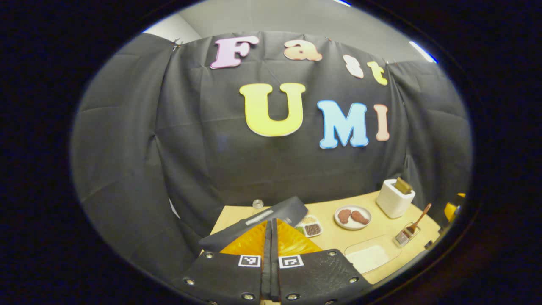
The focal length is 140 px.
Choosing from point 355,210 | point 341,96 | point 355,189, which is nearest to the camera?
point 355,210

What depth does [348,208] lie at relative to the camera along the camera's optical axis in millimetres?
644

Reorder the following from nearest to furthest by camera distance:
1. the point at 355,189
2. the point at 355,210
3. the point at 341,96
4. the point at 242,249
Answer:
the point at 242,249, the point at 355,210, the point at 341,96, the point at 355,189

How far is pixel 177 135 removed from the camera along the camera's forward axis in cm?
64.8

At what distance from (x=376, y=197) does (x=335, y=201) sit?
1.120ft

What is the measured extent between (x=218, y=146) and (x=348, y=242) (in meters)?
0.87

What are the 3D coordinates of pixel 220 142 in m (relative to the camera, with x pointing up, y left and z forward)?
(0.087, 0.282, 0.716)

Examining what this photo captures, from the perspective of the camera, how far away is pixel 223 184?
30.55 inches

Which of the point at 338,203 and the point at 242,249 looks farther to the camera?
the point at 338,203

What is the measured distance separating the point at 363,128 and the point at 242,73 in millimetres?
871

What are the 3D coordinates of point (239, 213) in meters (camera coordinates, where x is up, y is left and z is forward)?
(-0.371, 0.178, 0.699)

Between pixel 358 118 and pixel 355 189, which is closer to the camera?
pixel 358 118

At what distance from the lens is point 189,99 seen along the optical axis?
634mm

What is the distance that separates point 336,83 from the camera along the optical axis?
0.67 m

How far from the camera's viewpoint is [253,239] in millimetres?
103

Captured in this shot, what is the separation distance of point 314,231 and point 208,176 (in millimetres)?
681

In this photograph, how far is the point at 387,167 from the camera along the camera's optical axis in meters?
0.81

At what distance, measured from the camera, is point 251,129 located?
2.327 feet

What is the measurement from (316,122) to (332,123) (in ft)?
0.35

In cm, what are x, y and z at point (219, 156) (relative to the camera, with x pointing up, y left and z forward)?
(-0.4, 29.6, 73.5)

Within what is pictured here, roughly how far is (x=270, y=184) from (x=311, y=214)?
1.034 feet

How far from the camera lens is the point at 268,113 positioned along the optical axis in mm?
701
